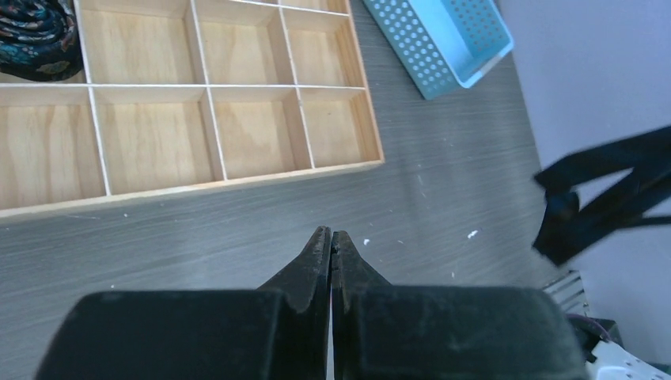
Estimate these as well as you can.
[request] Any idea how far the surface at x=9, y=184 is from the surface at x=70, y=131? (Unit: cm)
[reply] around 7.1 cm
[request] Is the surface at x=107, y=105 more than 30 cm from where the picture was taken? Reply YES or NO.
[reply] YES
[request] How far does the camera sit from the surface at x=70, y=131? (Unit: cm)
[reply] around 34.4 cm
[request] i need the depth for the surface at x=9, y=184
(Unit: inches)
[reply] around 12.4 in
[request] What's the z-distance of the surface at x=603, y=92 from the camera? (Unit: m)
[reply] around 0.666 m
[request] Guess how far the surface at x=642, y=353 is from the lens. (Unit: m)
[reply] around 0.682 m
